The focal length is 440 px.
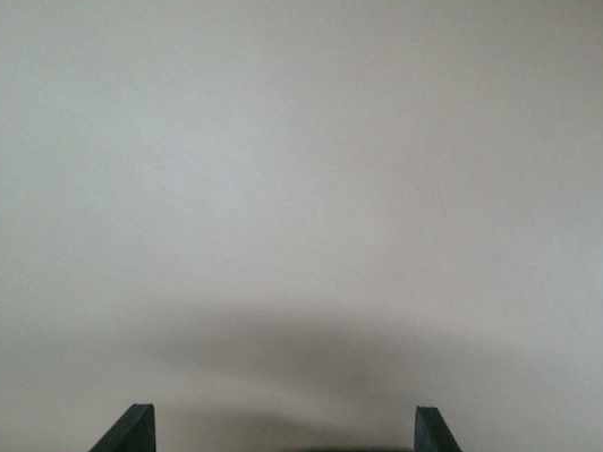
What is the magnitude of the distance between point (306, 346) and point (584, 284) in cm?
15.7

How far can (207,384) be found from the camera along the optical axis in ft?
0.751

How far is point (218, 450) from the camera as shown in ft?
0.747

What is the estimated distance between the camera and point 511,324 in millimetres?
234

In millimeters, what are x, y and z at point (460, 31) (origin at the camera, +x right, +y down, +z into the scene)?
(86, -105, 240)

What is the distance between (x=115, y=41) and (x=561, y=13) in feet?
0.796

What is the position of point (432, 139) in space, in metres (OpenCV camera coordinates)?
(0.071, -0.046, 0.237)

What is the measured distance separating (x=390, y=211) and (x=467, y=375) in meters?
0.099

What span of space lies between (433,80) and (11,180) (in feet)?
0.753

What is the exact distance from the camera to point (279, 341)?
23.1 centimetres

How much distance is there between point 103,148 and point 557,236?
0.819 feet

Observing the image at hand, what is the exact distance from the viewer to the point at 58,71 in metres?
0.238

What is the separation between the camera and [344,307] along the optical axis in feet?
0.762

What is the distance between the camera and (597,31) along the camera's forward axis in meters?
0.242

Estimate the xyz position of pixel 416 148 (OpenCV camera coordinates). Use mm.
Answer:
(62, -41, 237)

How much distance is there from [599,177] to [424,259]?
0.109 meters

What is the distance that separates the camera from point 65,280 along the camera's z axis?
0.233 meters

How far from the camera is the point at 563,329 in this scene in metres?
0.235
